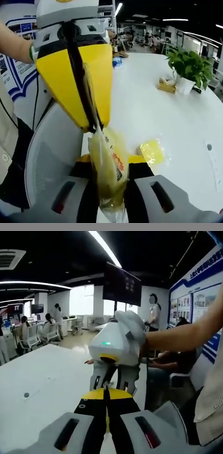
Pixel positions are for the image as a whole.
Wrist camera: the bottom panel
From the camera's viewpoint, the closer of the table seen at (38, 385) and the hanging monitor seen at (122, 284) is the table.
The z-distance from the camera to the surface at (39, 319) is 9.7 ft.
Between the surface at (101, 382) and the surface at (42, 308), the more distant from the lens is the surface at (42, 308).
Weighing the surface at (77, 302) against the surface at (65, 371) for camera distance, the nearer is the surface at (65, 371).
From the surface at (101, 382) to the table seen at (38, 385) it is 1.8 ft.
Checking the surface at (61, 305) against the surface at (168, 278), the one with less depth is the surface at (168, 278).
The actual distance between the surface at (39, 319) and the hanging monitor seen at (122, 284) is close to 11.8 ft.
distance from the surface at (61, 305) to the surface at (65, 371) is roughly 19.9 ft
